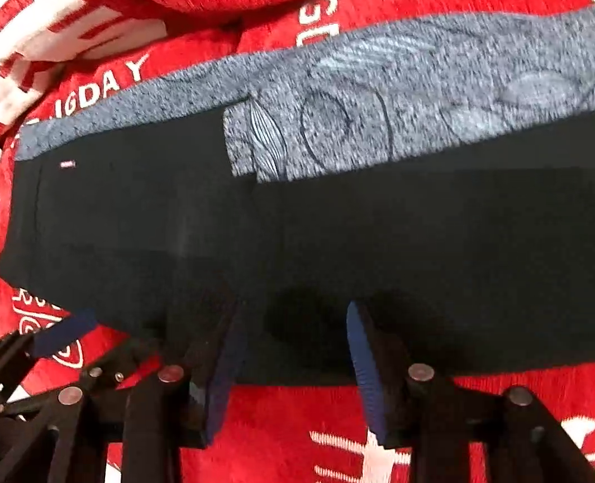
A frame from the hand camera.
Question: distance camera point (x=470, y=189)
A. 138 cm
B. 15 cm
C. 32 cm
D. 67 cm
Answer: B.

Question: How far is point (x=376, y=463) away from the pants near (x=433, y=241)?
A. 21 cm
B. 14 cm
Answer: B.

Question: How far away does the pants near (x=433, y=241) sit from the point where this was shot?
A. 8 cm
B. 34 cm
C. 16 cm
Answer: C.

Question: Is point (x=146, y=208) located more distant from the camera compared to point (x=301, y=409)?
A. No
B. Yes
Answer: B.

Question: Range to point (x=120, y=256)?
A. 5 cm
B. 26 cm
C. 15 cm
D. 9 cm
Answer: B.

Question: Depth difference? point (x=113, y=11) vs. point (x=376, y=463).
A. 3 cm
B. 1 cm
Answer: A.

Question: Is point (x=236, y=459) less than 40 cm from the camera?
A. Yes
B. No
Answer: A.

